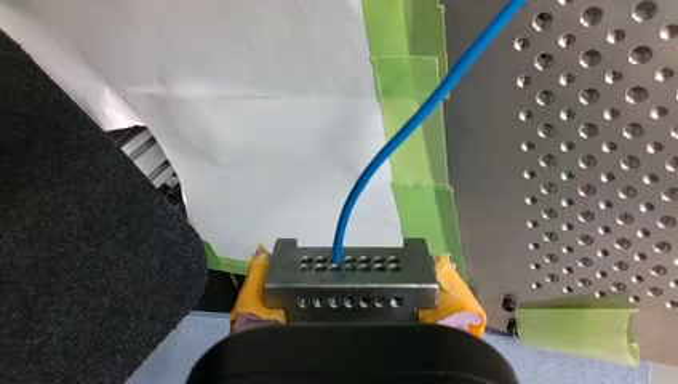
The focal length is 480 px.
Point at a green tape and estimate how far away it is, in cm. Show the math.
Position in the image: (584, 332)
Edge pixels: (520, 337), (629, 337)
Span in pixels = 629 - 520 = 109 px
Physical span: about 7.5 cm
Depth = focal length * physical span / span in pixels = 480 * 7.5 / 109 = 33.0 cm
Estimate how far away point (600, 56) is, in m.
0.224
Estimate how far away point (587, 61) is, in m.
0.228
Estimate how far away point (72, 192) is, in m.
0.434
